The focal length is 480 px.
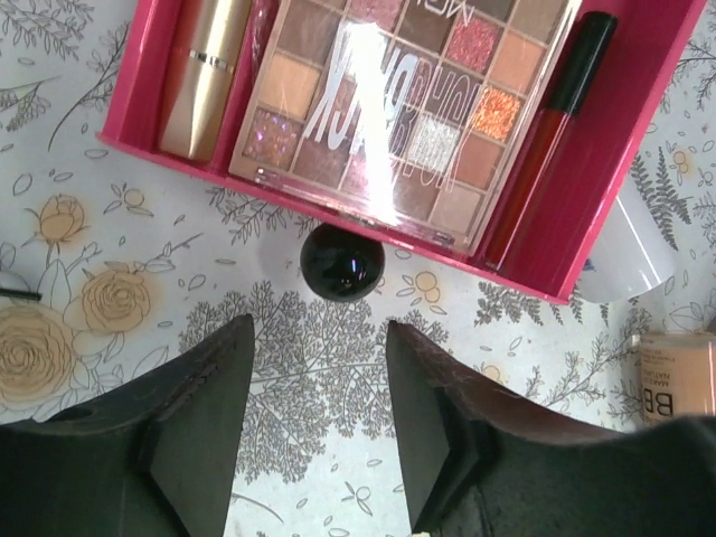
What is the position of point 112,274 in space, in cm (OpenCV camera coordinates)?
(-10.2, 0.3, 19.3)

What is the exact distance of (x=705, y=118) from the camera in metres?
0.306

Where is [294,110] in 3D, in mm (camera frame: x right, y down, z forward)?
(-22, -56, 168)

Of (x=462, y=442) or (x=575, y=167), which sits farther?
(x=575, y=167)

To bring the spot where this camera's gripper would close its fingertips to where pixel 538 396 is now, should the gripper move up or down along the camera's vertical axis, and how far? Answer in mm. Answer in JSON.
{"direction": "down", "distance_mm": 47}

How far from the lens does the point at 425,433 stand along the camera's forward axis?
8.9 cm

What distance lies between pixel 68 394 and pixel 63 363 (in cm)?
1.3

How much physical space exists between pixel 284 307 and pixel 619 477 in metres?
0.186

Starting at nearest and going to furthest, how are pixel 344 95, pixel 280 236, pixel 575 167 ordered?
1. pixel 344 95
2. pixel 575 167
3. pixel 280 236

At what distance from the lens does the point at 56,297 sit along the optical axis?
0.186 m

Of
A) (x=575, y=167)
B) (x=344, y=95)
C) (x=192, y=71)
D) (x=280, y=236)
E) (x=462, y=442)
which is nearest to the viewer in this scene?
(x=462, y=442)

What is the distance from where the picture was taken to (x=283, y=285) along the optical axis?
0.711ft

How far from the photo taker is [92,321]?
0.623 feet

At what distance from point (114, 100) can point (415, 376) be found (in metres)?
0.116

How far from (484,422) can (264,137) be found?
0.129 meters

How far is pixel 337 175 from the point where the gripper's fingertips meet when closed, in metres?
0.062

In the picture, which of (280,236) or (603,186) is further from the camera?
(280,236)

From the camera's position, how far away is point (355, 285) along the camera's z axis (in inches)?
6.68

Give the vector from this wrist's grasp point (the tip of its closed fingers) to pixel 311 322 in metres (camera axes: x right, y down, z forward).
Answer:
(-0.009, 0.005, 0.072)

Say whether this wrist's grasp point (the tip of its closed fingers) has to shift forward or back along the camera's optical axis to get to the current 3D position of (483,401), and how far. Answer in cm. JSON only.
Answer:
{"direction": "back", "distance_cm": 6.3}

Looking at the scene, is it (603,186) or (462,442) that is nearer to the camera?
(462,442)

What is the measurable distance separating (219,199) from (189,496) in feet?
0.500

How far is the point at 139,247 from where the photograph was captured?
19.7 centimetres

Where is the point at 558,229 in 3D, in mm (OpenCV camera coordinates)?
(77, -15, 191)

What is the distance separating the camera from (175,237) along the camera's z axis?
0.202 m

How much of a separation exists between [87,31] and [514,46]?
17.2 centimetres

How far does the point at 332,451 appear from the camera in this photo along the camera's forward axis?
22.1 cm
